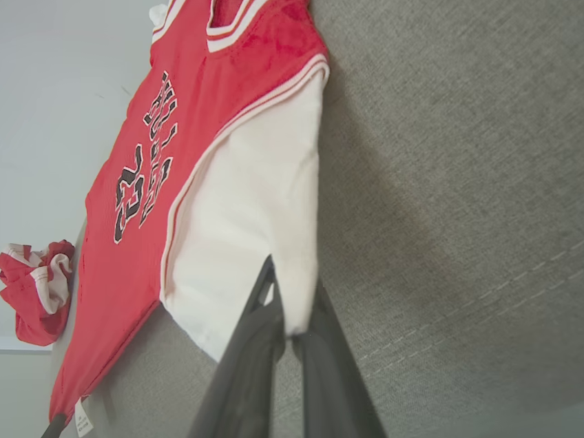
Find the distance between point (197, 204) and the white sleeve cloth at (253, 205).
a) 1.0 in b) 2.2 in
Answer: b)
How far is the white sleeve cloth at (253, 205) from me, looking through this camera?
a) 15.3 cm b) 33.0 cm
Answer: a)
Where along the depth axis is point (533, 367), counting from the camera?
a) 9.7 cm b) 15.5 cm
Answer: a)
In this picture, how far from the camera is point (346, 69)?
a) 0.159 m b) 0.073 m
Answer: a)
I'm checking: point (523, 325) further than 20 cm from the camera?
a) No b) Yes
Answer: a)
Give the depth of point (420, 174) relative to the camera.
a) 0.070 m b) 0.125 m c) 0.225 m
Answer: b)
